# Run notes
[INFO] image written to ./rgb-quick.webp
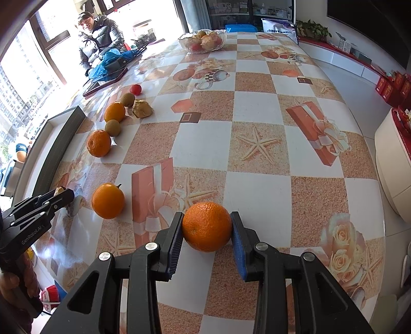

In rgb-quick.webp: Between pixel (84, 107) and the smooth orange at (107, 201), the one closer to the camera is the smooth orange at (107, 201).
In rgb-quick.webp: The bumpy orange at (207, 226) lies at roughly 9.5cm from the camera.
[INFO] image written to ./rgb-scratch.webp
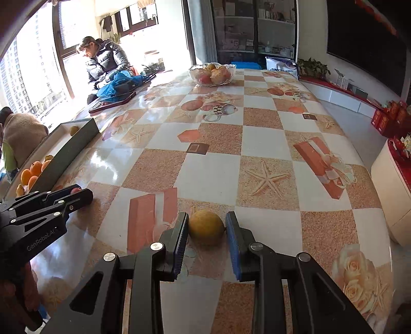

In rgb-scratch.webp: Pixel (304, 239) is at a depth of 10.7cm.
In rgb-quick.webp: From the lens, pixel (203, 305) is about 9.7cm away.
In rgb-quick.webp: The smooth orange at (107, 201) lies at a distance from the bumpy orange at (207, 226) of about 9.7cm.
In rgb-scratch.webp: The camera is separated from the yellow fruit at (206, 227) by 10.4cm.
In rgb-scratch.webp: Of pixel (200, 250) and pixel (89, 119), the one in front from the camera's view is pixel (200, 250).
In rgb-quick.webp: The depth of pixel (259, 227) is 12.1cm.
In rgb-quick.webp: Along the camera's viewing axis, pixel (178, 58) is 30.5cm out.
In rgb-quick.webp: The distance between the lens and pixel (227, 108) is 18.9cm.
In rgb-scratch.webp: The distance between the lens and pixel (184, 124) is 23.4cm.
